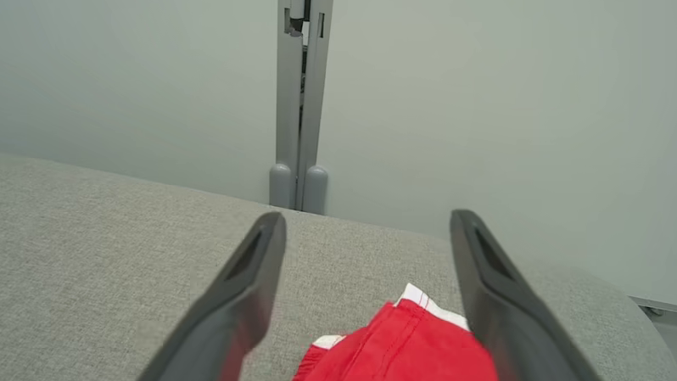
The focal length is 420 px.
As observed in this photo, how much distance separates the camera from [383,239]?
0.419 metres

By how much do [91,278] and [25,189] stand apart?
150 mm

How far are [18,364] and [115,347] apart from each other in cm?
5.7

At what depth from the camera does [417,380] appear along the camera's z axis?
211 mm

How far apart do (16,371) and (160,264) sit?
115 millimetres

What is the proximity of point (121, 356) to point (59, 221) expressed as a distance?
0.161 meters

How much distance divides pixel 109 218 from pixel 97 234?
2.4 centimetres

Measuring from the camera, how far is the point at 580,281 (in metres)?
0.425

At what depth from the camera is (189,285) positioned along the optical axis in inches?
13.14

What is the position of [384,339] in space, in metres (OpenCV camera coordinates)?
(0.026, 0.082, 0.230)

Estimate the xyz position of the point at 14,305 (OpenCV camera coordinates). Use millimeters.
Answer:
(-230, 82, 298)

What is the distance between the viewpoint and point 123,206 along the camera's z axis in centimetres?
39.9

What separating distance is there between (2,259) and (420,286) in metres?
0.342

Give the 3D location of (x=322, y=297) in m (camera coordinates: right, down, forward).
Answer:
(-0.012, 0.088, 0.345)

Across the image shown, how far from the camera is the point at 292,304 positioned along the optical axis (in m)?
0.335

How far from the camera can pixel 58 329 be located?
289mm

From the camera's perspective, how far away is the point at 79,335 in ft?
0.943

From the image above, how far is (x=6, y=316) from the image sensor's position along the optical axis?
0.291 meters
